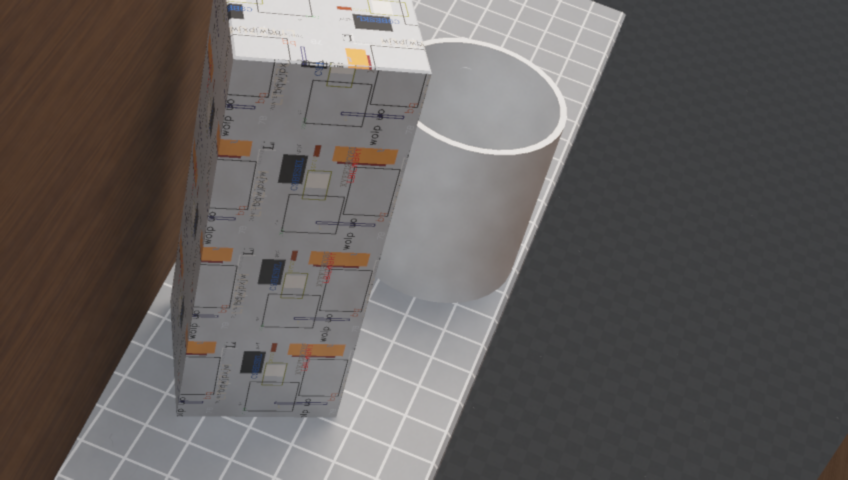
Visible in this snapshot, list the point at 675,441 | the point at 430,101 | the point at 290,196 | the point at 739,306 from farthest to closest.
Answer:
the point at 739,306 → the point at 675,441 → the point at 430,101 → the point at 290,196

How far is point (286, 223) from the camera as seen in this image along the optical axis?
0.548 m

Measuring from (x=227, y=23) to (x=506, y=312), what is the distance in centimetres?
132.9

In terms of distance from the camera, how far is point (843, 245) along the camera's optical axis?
206.6 cm

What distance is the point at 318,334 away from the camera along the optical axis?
0.596 metres

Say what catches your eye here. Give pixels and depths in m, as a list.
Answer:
- mug (470, 188): 0.654 m

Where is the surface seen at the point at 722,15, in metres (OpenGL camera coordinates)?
(0.510, 0.383, -2.454)

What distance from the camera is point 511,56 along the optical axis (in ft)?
2.296

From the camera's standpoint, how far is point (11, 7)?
0.365 m

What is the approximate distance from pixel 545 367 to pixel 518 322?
76 mm

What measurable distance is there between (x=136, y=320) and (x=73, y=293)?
12.4cm

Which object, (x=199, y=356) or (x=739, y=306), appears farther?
(x=739, y=306)

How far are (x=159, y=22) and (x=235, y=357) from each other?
153 mm

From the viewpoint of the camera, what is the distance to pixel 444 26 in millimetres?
878

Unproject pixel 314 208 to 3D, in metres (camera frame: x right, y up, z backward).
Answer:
(-0.042, 0.012, -0.545)

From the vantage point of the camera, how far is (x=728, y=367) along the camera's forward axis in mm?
1832

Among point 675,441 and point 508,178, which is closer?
point 508,178

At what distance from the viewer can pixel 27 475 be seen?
53.7 centimetres
